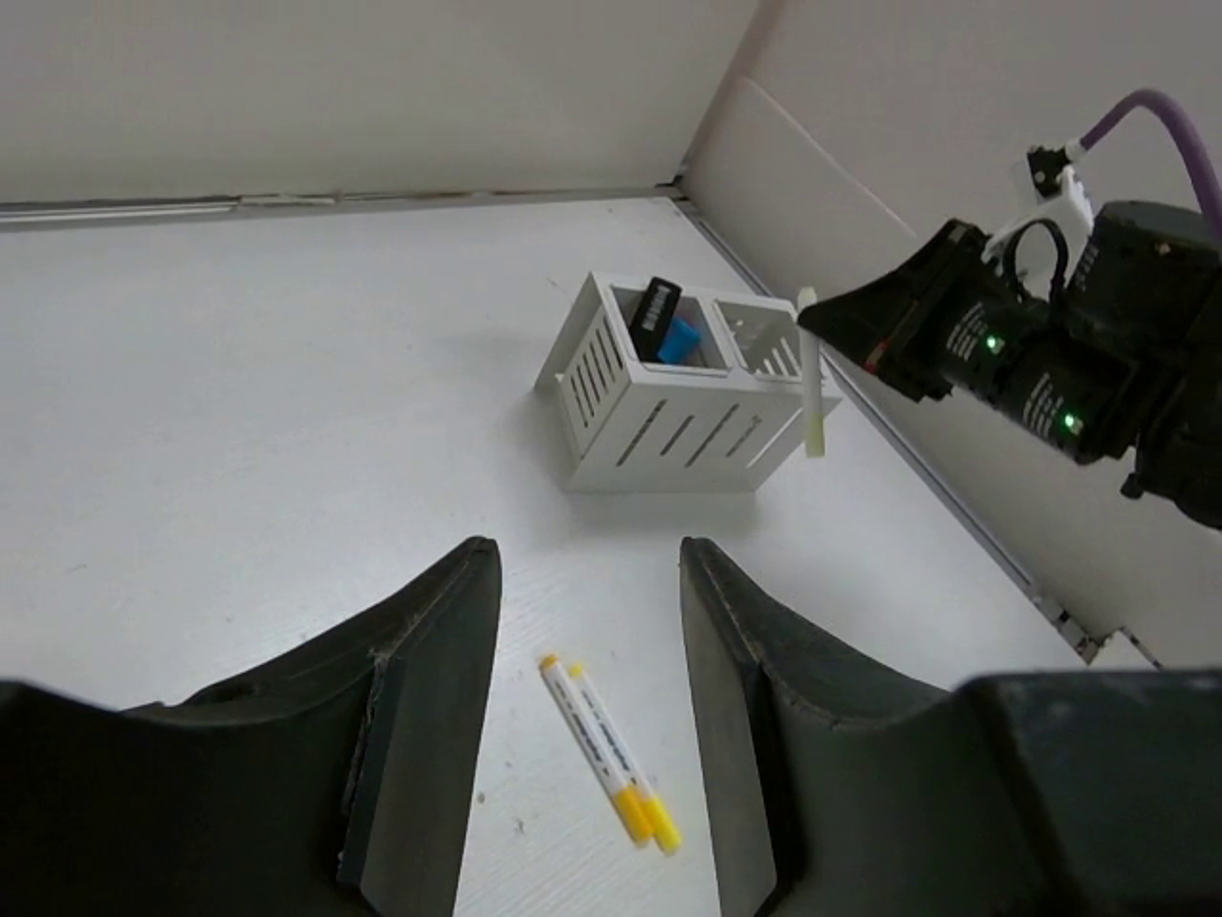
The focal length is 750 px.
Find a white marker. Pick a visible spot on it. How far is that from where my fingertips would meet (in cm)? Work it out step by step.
Where the fingertips would meet: pixel (587, 551), depth ≈ 14.9 cm
White marker: pixel (608, 772), depth ≈ 45.1 cm
Forward = object depth − fingertip depth = 45.1 − 14.9 = 30.2 cm
Right of the fingertips ≈ 0.1 cm
Down from the fingertips ≈ 16.7 cm
Distance = √(forward² + right² + down²) = √(30.2² + 0.1² + 16.7²) = 34.5 cm
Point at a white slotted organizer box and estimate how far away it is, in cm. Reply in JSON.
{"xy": [707, 425], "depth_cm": 54.5}
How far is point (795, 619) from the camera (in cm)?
9.9
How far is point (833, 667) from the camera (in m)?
0.08
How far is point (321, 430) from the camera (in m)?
0.52
